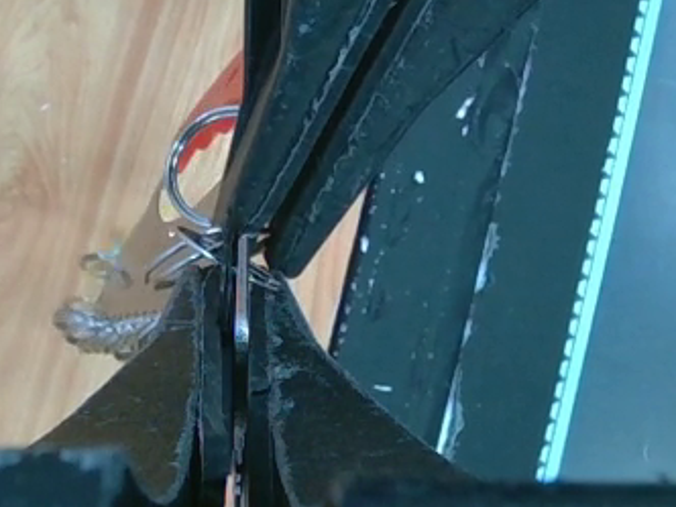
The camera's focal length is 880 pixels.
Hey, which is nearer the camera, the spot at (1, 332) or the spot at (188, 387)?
The spot at (188, 387).
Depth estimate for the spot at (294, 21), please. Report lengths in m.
Around 0.118 meters.
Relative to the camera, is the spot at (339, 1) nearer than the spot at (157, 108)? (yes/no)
Yes.
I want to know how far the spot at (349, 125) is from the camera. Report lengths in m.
Around 0.129 meters.
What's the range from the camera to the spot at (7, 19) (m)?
Around 0.389 meters.
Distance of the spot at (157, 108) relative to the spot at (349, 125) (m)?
Around 0.300 meters.
